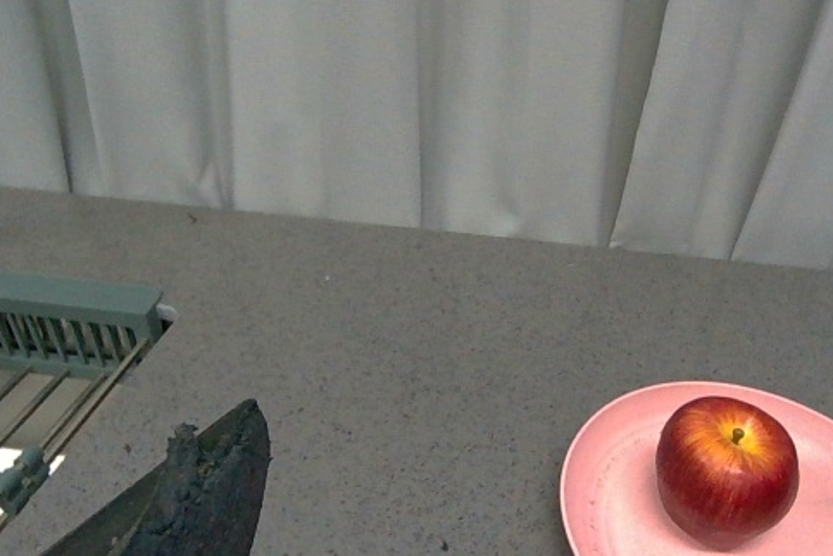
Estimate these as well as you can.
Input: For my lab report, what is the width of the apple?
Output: around 81 mm
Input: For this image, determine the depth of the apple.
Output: around 374 mm
